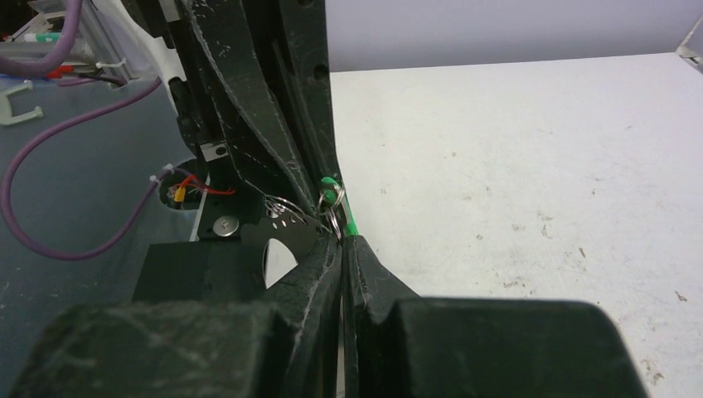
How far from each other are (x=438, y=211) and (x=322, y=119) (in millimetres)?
299

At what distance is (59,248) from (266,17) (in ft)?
1.378

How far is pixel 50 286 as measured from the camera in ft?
1.262

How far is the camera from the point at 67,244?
419 mm

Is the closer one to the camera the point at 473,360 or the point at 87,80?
the point at 473,360

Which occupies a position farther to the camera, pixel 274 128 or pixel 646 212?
pixel 646 212

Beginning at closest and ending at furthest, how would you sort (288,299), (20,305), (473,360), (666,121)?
(473,360), (288,299), (20,305), (666,121)

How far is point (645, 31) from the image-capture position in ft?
2.144

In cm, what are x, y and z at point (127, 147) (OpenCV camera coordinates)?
(-32.6, -7.5, 52.6)

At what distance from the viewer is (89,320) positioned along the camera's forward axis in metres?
0.033

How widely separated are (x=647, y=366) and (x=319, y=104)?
369 millimetres

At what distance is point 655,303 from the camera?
1.153 feet

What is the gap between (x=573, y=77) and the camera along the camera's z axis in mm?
609

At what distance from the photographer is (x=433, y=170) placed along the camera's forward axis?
47.9 cm

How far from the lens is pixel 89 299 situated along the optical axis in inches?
14.67

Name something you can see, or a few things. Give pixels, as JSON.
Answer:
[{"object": "keyring", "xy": [335, 217]}]

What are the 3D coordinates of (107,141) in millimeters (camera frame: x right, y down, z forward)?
(-362, -85, 534)

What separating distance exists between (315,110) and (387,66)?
1.867 feet
